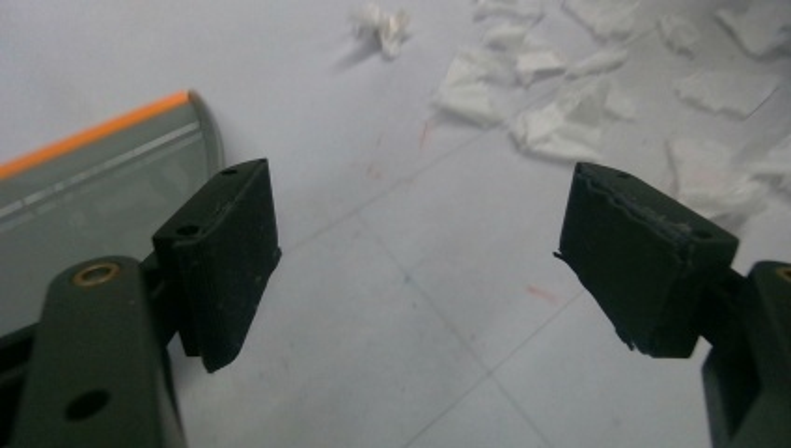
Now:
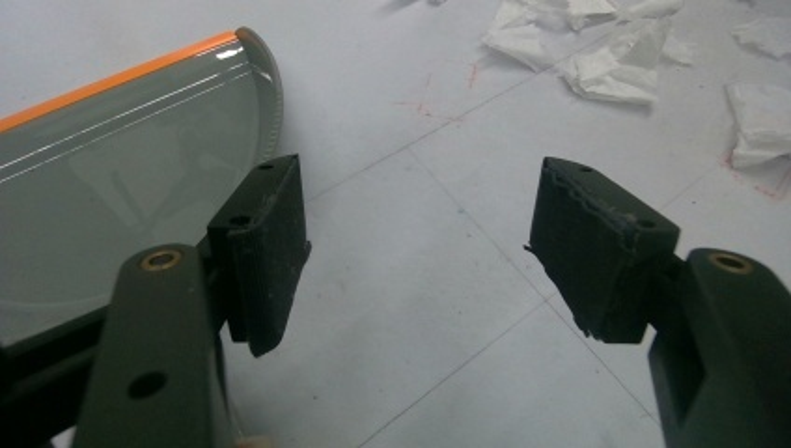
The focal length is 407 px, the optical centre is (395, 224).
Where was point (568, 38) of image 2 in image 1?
[517, 94]
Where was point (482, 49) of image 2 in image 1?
[433, 107]
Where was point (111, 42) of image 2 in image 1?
[60, 103]
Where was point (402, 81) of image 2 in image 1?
[353, 141]
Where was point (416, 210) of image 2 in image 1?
[363, 279]
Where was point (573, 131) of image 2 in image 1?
[520, 191]
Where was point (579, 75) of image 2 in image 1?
[527, 133]
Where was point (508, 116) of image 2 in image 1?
[457, 177]
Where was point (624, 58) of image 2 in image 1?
[570, 115]
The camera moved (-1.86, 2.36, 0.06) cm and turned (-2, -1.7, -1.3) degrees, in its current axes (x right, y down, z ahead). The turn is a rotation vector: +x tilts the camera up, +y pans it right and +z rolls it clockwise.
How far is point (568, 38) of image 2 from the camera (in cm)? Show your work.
Match in image 1: (517, 94)
Lens distortion: small
With the camera's turn undone = (517, 94) rotated by (2, 1.7, 1.3) degrees = (535, 80)
Shift in y = 80 - 38 = 42 px
Pixels from centre = 80 - 224 = -144 px
Depth = (focal length · move down - pixels from centre · move ahead) / shift = (407 · 2.36 - (-144) · 0.06) / 42 = (960.52 - (-8.64)) / 42 = 969.16 / 42 = 23.1 cm
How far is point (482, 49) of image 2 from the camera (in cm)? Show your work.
Match in image 1: (433, 107)
Lens distortion: small
With the camera's turn undone = (433, 107) rotated by (2, 1.7, 1.3) degrees = (449, 92)
Shift in y = 92 - 49 = 43 px
Pixels from centre = 92 - 224 = -132 px
Depth = (focal length · move down - pixels from centre · move ahead) / shift = (407 · 2.36 - (-132) · 0.06) / 43 = (960.52 - (-7.92)) / 43 = 968.44 / 43 = 22.5 cm
